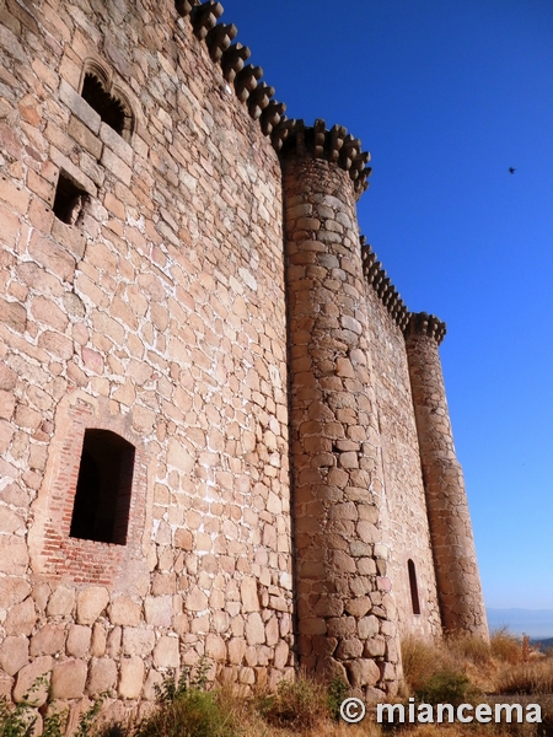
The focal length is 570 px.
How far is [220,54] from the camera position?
8.63m

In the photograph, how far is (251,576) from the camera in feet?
21.0

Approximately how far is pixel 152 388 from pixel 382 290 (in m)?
10.9

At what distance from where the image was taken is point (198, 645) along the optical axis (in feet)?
17.6

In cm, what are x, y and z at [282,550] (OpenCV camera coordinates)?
(7, 227, 710)

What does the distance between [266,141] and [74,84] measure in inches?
184

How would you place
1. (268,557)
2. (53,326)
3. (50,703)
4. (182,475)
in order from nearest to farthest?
(50,703) → (53,326) → (182,475) → (268,557)

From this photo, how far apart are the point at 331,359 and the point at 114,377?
397cm

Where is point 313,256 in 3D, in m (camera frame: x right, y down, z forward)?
(0.60, -1.81, 9.18)

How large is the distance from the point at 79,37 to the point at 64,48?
36 centimetres

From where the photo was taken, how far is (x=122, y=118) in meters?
6.35

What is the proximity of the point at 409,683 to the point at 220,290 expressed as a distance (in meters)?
5.68

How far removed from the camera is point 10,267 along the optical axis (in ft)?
14.5

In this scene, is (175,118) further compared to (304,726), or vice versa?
(175,118)

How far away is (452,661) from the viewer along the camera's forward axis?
31.4ft

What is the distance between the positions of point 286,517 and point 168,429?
246cm

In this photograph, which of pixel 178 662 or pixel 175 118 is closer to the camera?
pixel 178 662

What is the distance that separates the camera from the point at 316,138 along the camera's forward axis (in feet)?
33.1

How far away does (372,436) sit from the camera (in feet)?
26.9

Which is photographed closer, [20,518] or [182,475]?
[20,518]

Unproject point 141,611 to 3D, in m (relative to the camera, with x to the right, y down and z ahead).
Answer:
(-1.14, 2.05, 4.82)

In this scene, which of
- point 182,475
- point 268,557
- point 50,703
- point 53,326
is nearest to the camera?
point 50,703

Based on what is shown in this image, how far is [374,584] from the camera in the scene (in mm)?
7176
